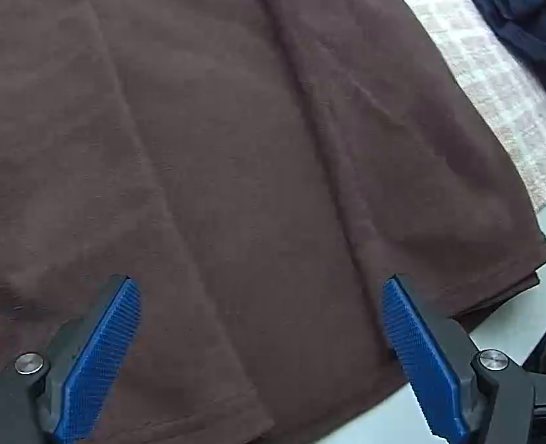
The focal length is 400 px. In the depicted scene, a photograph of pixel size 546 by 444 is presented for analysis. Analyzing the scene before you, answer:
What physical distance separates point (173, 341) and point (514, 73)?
1.019 feet

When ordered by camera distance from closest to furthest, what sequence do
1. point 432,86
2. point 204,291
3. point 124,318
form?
point 124,318 < point 204,291 < point 432,86

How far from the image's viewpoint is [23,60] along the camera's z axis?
13.6cm

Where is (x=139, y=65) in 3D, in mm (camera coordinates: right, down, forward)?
(-58, -66, 157)

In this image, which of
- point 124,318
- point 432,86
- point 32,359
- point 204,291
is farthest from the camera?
point 432,86

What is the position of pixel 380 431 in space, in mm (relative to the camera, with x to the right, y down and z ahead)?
(47, 95, 158)

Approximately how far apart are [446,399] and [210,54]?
0.534 feet

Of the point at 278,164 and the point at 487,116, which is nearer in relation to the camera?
the point at 278,164

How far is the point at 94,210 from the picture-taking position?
13.3cm

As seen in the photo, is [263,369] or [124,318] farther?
[263,369]

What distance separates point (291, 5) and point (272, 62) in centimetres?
3.4

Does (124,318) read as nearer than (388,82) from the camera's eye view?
Yes

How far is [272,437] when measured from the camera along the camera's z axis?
0.143m

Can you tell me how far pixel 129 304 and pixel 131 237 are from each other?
1.50 inches

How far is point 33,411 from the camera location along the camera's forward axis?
0.059 metres

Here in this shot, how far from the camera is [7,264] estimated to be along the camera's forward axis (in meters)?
0.118

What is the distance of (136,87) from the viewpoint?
15.5 centimetres

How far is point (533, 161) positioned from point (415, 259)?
15.4cm

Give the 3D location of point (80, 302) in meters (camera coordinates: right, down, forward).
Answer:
(-0.065, 0.029, 0.124)

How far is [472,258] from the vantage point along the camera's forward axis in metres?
0.186

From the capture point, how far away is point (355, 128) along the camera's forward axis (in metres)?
0.178

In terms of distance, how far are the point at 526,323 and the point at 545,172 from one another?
117 mm

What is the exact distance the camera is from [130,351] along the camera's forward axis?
0.414ft
